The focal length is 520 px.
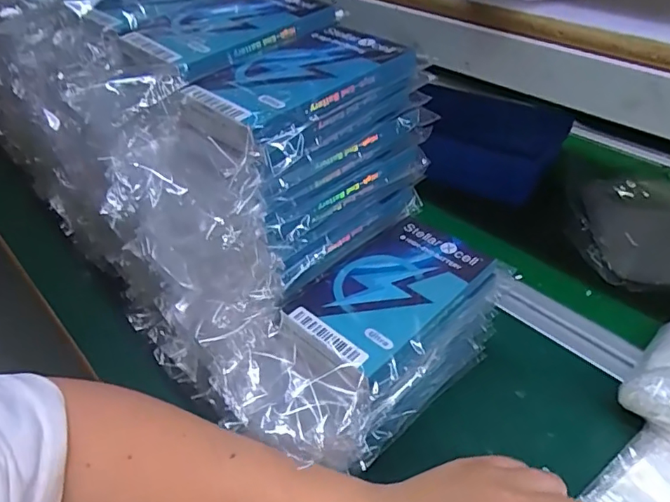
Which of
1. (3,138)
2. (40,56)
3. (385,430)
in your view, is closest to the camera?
(385,430)

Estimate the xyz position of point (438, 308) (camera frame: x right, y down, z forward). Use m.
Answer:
(0.065, 0.037, 0.330)

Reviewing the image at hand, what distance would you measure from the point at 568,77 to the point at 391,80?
135mm

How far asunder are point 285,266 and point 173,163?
0.297ft

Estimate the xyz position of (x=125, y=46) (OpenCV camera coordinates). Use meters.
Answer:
(-0.141, -0.138, 0.354)

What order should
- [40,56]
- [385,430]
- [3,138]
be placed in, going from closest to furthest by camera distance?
[385,430], [40,56], [3,138]

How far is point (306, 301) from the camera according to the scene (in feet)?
1.107

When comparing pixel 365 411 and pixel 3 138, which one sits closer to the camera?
pixel 365 411

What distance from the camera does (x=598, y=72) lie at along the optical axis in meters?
0.352

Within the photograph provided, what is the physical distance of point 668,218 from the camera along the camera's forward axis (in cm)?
48.5

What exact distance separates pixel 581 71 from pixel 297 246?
229 millimetres

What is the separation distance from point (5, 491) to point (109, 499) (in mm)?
56

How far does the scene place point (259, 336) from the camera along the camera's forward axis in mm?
336

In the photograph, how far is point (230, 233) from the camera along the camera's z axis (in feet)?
0.906

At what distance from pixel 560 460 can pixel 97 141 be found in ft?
1.241

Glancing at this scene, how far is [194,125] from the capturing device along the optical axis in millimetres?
316

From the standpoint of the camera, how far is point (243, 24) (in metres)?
0.349

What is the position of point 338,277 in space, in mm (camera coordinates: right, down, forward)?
(2, 18, 353)

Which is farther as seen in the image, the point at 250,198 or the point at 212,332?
the point at 212,332

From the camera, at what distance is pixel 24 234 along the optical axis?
99.6 cm

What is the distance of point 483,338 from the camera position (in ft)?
1.311

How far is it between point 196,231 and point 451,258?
175 mm
